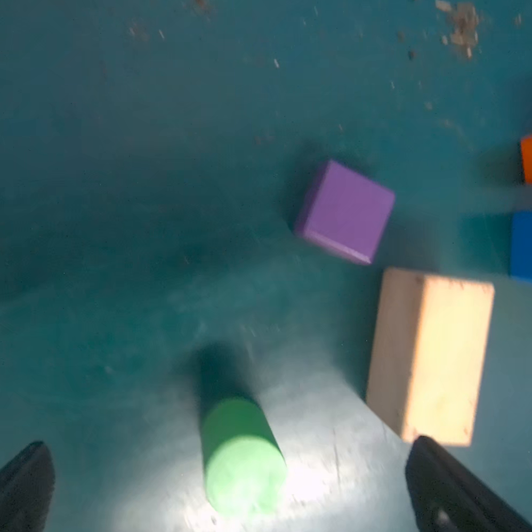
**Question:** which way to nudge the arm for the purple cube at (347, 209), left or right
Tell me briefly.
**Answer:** right

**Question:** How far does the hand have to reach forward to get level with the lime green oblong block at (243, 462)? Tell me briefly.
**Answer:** The lime green oblong block at (243, 462) is 1.6 cm ahead.

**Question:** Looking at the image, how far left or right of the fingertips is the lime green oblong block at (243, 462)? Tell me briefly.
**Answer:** About 0.5 cm to the right.

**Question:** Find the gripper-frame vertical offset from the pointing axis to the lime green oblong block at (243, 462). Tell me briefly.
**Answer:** Roughly 3.0 cm down.

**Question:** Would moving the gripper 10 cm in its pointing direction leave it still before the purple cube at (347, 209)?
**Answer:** Nope

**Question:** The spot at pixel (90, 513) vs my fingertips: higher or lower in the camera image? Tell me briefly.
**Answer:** The spot at pixel (90, 513) is lower in the camera image.

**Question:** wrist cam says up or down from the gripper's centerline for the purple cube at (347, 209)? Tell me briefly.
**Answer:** That's a move up.

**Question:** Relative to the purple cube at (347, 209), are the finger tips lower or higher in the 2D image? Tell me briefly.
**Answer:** The finger tips are lower in the 2D image.

